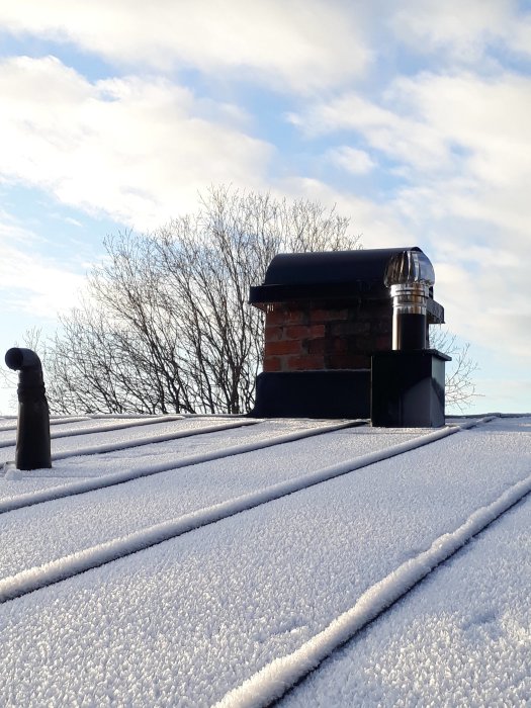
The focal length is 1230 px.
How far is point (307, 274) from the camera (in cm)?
626.0
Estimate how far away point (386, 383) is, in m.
5.61
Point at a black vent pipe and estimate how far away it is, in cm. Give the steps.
Pixel: (30, 411)
Edge pixels: (24, 349), (36, 468)
Size in the image = √((36 − 24)² + (468 − 349)²) = 120 px
True size ≈ 44.2 cm
Depth = focal length × true size ÷ size in the image = 1230 × 44.2 ÷ 120 = 453.1 cm
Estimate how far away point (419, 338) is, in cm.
567.6
